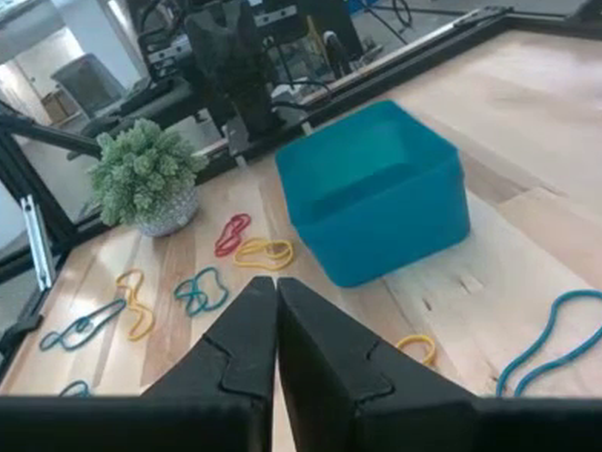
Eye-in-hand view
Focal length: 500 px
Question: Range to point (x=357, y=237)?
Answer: 361 mm

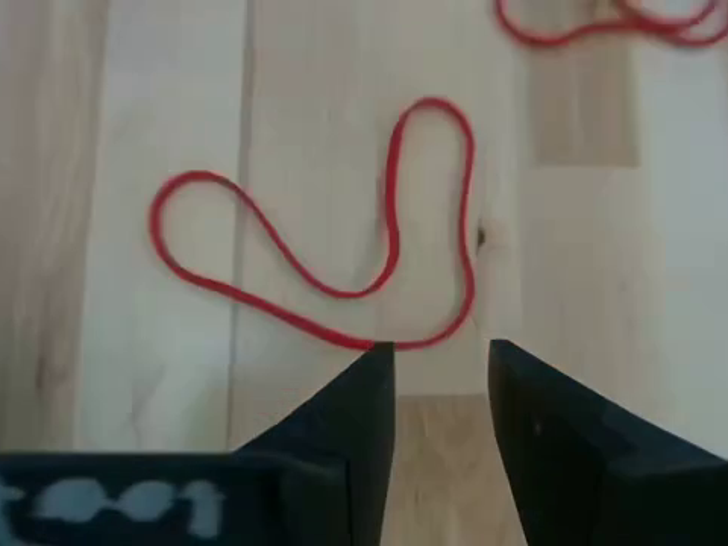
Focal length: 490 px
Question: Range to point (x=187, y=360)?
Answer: 149 mm

